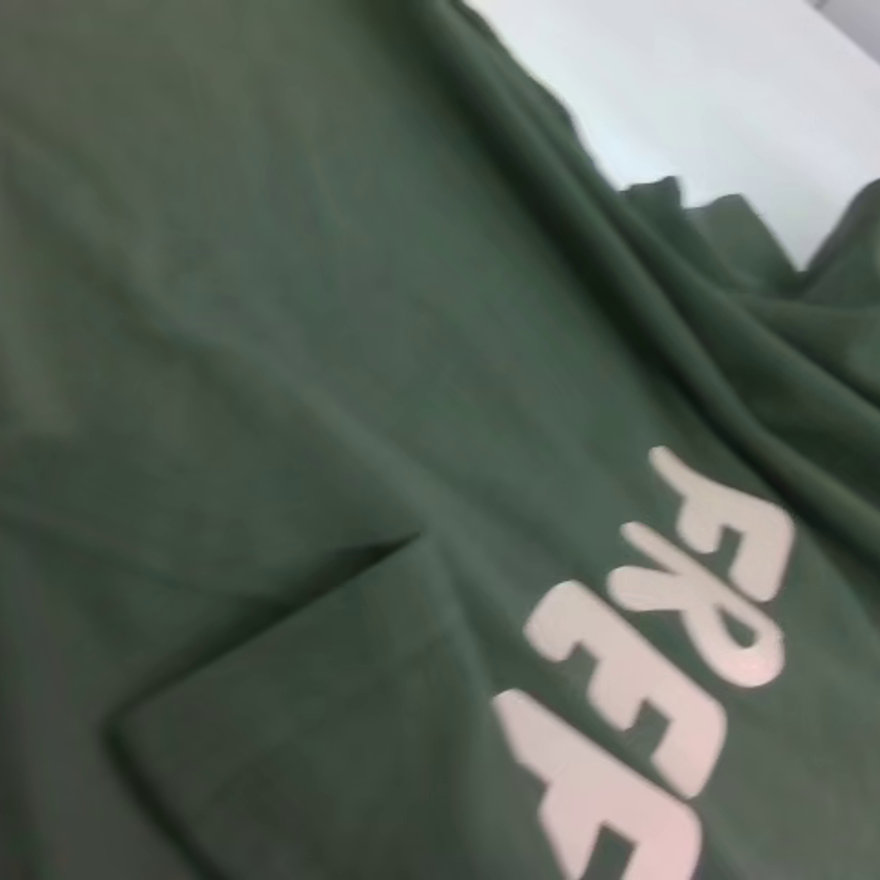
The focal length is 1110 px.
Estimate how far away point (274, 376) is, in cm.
27.0
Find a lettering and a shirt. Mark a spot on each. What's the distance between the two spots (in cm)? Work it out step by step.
Lettering: pixel (659, 681), depth ≈ 26.7 cm
Shirt: pixel (202, 367), depth ≈ 26.1 cm
Difference in the image plane ≈ 13.1 cm
Depth difference = 26.7 − 26.1 = 0.6 cm
Total distance = √(difference in the image plane² + depth difference²) = √(13.1² + 0.6²) = 13.1 cm
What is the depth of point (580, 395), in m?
0.325
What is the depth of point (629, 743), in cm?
25.1
